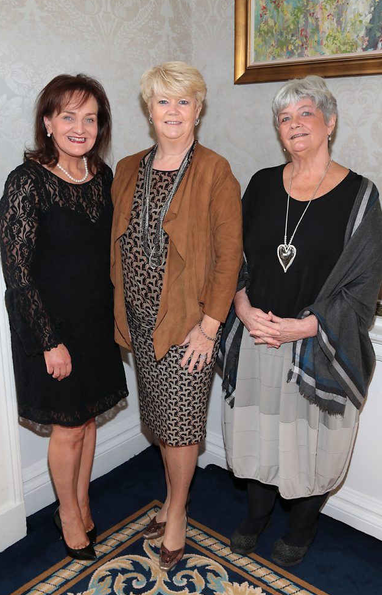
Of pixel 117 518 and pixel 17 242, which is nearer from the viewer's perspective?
pixel 17 242

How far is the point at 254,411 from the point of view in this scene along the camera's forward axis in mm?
2057

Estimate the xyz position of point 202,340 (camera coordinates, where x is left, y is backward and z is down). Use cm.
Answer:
(-4, -190, 15)

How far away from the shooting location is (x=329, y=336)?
1.81m

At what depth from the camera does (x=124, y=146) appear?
249 cm

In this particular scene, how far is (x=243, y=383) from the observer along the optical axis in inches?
79.6

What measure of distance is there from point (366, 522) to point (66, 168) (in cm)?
184

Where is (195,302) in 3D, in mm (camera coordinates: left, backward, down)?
(-14, -1839, 17)

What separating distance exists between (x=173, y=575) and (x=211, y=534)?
270mm

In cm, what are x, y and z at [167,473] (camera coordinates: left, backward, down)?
(9, -217, 69)

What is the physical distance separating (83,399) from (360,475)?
3.86 feet

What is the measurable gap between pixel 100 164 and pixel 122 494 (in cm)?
150

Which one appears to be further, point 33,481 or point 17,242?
point 33,481

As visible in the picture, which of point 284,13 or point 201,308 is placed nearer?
point 201,308

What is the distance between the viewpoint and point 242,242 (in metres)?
1.94

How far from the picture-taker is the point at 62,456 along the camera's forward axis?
79.9 inches

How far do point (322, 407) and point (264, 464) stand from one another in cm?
35

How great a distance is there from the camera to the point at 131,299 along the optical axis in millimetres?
1943

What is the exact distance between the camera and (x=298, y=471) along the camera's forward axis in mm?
1999

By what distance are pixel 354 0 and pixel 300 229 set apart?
1.00 meters

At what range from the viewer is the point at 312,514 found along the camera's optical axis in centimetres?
214
